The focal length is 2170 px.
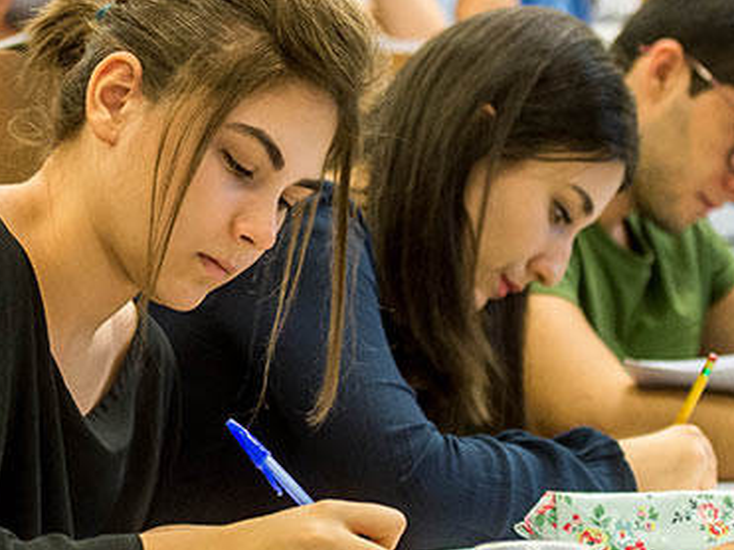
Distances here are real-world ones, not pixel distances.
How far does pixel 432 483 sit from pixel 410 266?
294 millimetres

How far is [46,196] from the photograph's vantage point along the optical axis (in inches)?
68.9

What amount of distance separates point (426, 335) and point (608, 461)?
0.22 m

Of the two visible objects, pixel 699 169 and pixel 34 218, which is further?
pixel 699 169

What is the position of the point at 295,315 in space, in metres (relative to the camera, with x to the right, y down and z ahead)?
(-0.07, 0.04, 1.98)

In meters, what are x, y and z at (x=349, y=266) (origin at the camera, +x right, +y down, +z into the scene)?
(-0.02, -0.01, 2.00)

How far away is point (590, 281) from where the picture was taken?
2633 mm

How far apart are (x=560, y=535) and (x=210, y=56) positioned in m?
0.50

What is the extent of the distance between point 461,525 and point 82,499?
0.38 m

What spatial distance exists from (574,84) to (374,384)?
407 millimetres

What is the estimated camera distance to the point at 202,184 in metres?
1.68

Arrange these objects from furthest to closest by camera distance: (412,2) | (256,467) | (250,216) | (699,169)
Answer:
(412,2), (699,169), (256,467), (250,216)

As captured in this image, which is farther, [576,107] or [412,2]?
[412,2]

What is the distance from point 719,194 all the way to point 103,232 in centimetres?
120

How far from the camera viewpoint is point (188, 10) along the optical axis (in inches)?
67.9

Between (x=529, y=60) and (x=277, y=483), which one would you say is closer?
(x=277, y=483)

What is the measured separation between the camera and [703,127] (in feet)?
8.88

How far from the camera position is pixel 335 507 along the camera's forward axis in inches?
65.5

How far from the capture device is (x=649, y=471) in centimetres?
214

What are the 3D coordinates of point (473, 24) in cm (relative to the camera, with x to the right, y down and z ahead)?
(11, -26, 223)

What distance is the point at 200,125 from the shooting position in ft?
5.54

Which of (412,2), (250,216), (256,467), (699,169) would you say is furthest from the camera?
(412,2)

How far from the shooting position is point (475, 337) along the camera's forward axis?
219 centimetres
